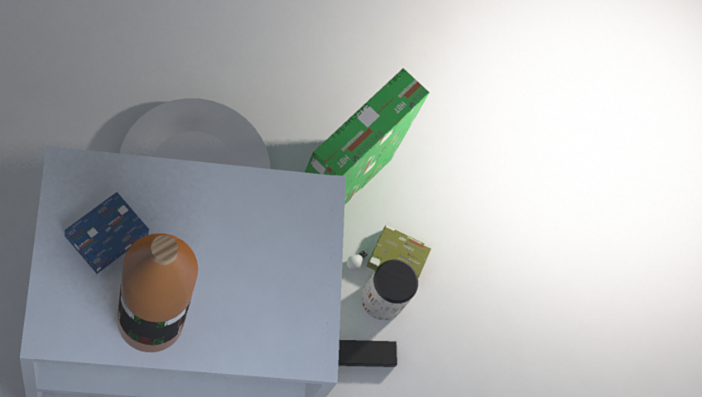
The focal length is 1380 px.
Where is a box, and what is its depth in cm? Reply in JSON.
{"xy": [106, 232], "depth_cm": 182.7}
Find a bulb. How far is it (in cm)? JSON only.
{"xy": [356, 260], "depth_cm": 229.1}
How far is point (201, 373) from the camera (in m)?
1.82
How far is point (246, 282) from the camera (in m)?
1.87
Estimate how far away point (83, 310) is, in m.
1.81
